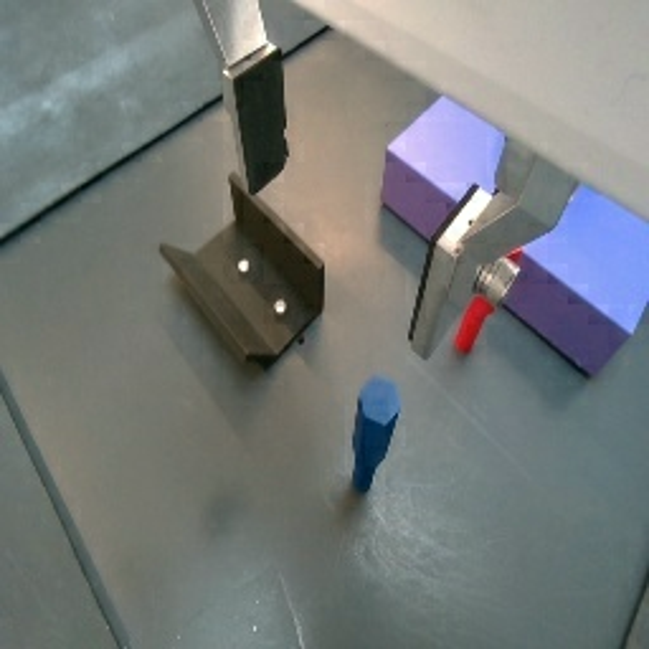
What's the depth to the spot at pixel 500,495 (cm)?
The camera is 29.1 cm from the spot at pixel 500,495.
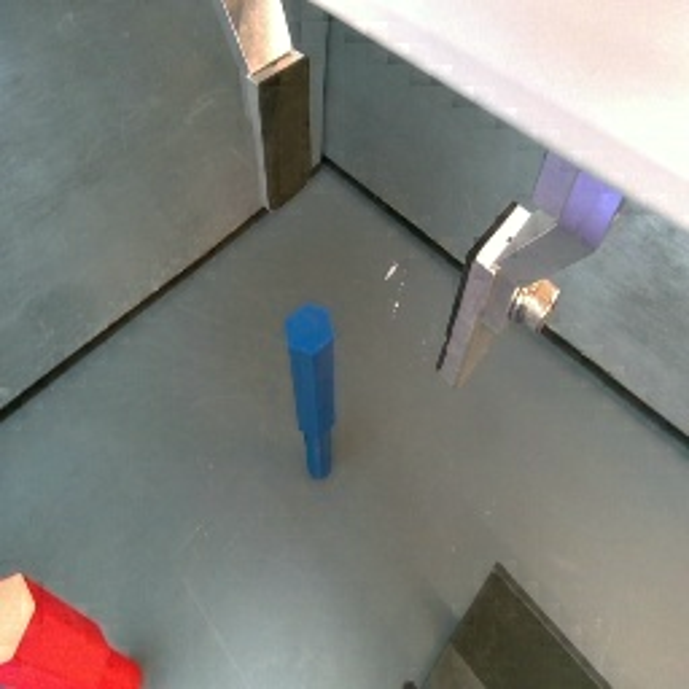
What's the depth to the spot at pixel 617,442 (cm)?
The camera is 26.8 cm from the spot at pixel 617,442.
